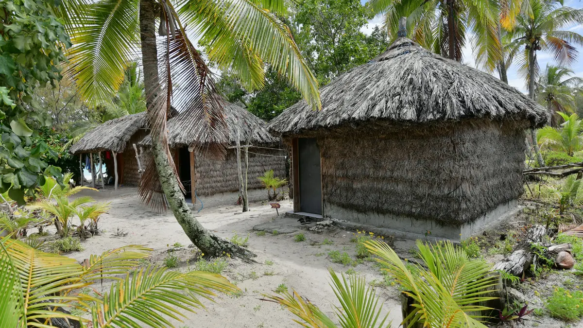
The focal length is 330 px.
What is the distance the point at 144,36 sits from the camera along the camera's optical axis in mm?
4379

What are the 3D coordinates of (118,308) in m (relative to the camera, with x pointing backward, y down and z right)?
(-1.58, 0.69, -0.83)

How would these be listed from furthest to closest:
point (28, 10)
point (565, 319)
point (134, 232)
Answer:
point (134, 232) → point (565, 319) → point (28, 10)

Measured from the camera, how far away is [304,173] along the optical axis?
26.0ft

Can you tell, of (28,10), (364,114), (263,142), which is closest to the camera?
(28,10)

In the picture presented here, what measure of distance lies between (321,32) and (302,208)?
840cm

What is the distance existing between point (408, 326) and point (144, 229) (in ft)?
23.1

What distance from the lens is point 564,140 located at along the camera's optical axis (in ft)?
41.7

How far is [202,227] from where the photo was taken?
15.9 feet

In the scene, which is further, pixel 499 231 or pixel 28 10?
pixel 499 231

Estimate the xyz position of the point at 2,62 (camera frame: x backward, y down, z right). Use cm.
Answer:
(-147, -45, -129)

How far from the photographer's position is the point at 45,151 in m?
1.70

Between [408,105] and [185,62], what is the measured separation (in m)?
3.47

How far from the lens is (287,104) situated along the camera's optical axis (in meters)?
13.2

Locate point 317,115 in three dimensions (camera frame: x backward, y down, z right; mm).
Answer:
(-6605, -962, 510)

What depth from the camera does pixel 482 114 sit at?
487cm

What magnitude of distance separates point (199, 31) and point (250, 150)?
260 inches

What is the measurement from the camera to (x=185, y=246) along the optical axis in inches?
225

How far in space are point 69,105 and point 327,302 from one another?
74.4 feet

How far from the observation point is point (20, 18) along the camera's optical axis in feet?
4.99

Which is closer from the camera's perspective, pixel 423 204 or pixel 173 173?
pixel 173 173

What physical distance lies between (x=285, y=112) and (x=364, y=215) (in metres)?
3.03

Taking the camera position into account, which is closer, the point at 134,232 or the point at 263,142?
the point at 134,232
